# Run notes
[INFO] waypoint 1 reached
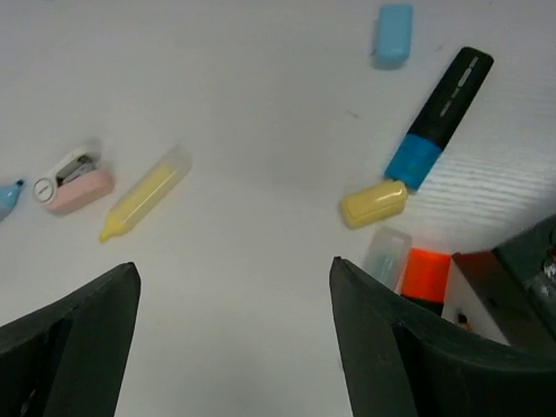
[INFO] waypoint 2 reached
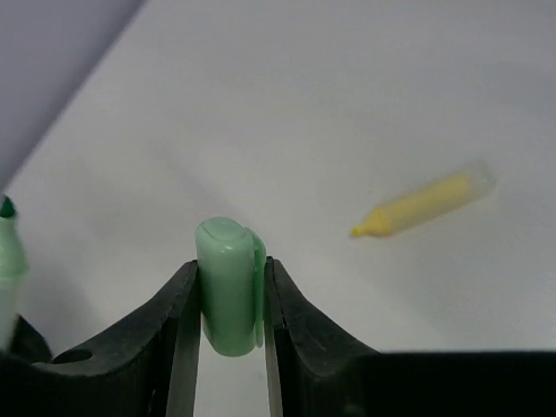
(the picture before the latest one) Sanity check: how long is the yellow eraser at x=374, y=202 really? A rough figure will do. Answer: It measures roughly 5 cm.
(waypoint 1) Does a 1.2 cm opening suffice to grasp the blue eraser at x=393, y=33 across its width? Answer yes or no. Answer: No
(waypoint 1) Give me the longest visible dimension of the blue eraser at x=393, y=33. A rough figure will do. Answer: Roughly 4 cm.
